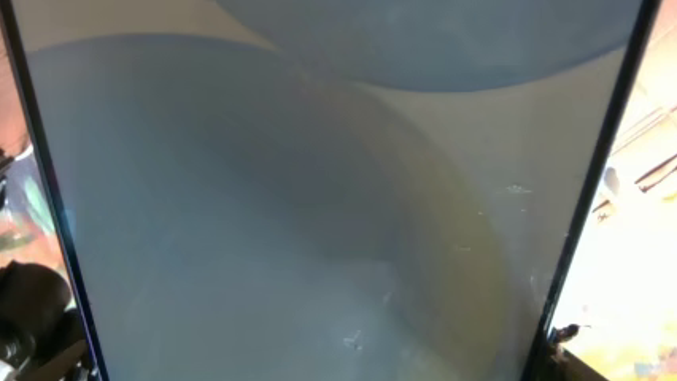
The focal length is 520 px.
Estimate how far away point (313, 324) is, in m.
0.081
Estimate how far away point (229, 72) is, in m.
0.064
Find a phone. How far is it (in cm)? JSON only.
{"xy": [326, 73], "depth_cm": 6.4}
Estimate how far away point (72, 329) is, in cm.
49.8
